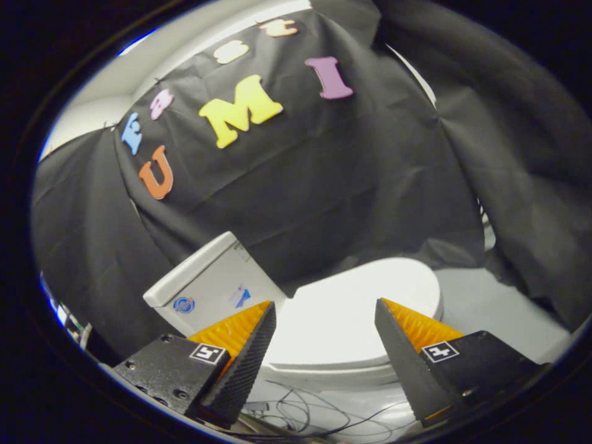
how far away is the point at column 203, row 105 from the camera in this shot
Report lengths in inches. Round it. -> Its depth is about 27 in.
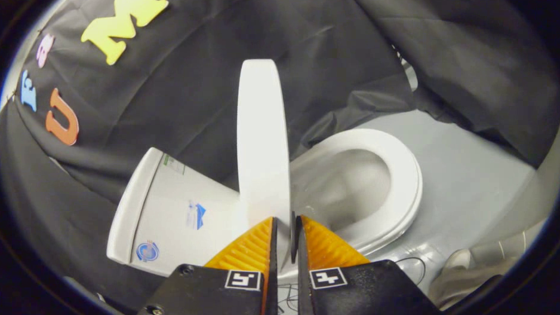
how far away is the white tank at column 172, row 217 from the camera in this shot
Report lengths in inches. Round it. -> Its depth is about 14 in.
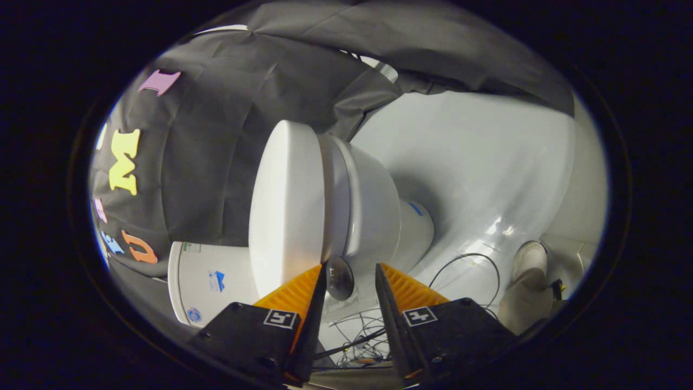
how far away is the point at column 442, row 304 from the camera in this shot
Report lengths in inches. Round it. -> Its depth is about 3 in.
